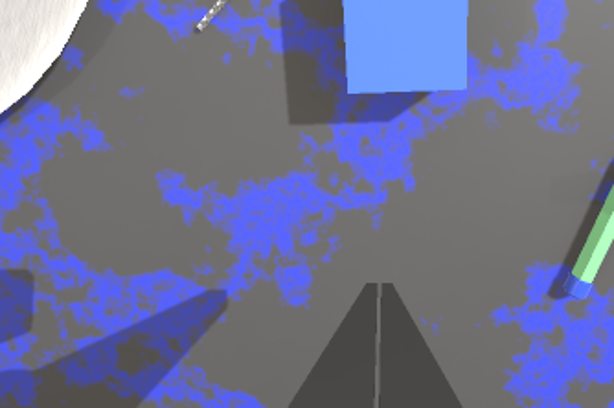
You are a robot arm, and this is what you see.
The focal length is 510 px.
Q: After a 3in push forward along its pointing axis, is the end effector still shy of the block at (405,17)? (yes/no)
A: No
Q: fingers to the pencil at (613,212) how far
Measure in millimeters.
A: 132
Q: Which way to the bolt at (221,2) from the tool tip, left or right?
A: left
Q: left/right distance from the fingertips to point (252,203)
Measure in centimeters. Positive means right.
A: -6.1
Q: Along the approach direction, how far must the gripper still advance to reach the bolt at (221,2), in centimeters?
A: 8.8
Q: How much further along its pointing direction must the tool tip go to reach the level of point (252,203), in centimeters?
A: 9.2
